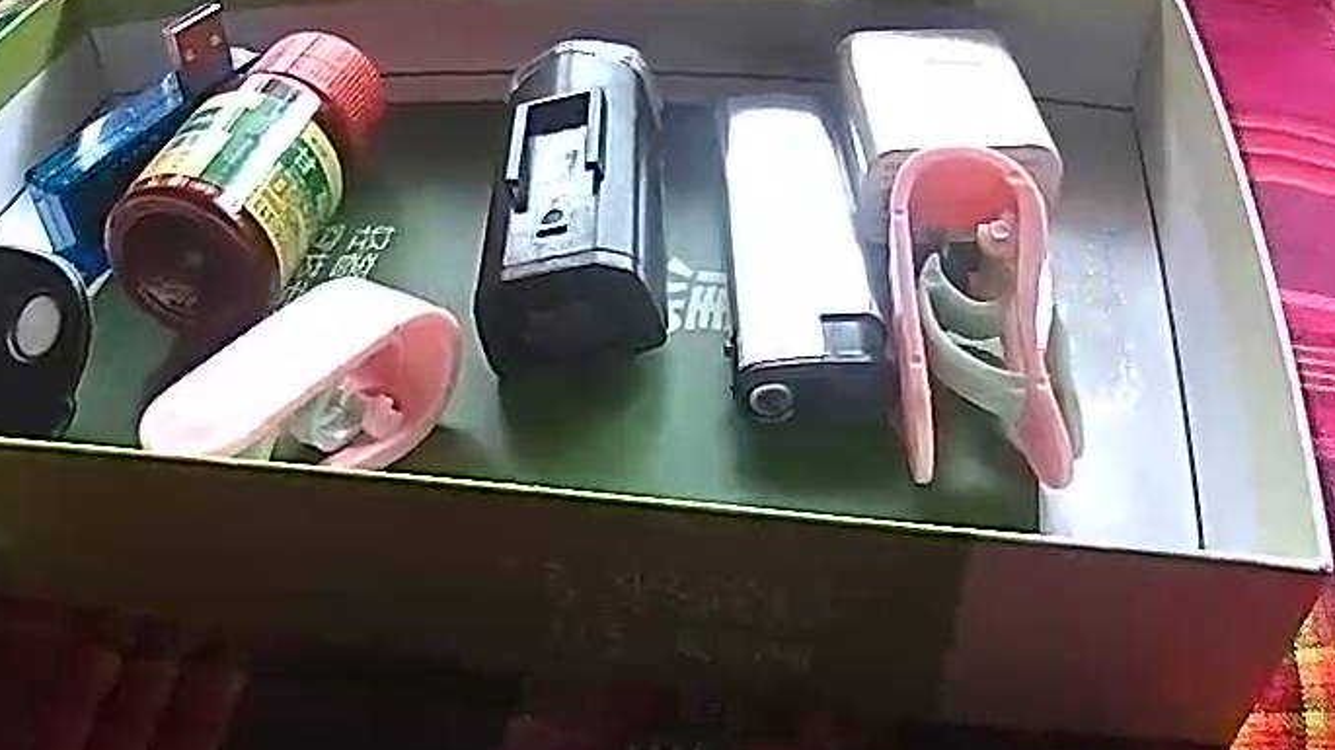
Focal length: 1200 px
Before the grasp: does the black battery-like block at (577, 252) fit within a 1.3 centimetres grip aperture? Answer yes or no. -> no
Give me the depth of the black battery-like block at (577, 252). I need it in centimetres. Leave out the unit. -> 16.4
